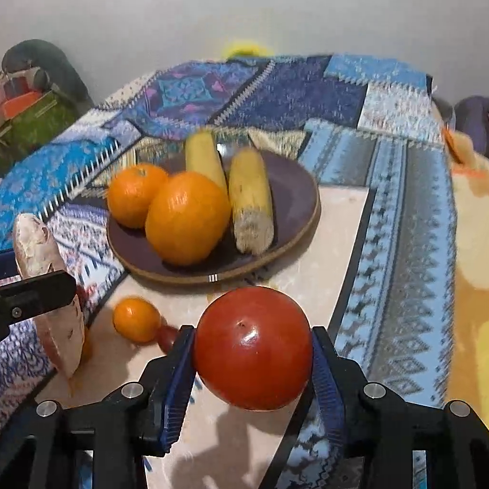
For the red tomato at (253, 348), the width is 4.3 cm.
In this photo, of the brown plate at (297, 190) and the patterned cloth at (402, 232), the more distant one is the brown plate.
Depth-wise, of the red tomato at (253, 348) and the small tangerine at (137, 319), the nearer is the red tomato.
